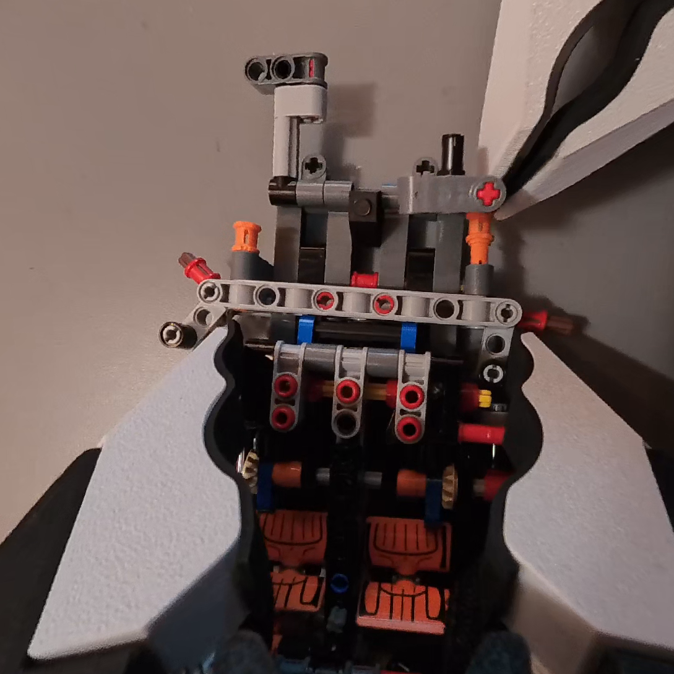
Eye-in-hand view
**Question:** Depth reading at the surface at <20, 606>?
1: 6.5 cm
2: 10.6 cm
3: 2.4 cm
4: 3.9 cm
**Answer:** 1: 6.5 cm

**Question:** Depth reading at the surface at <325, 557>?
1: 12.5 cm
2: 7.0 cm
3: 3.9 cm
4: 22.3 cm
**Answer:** 1: 12.5 cm

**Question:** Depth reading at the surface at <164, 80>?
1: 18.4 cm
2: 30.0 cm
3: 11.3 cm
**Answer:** 1: 18.4 cm

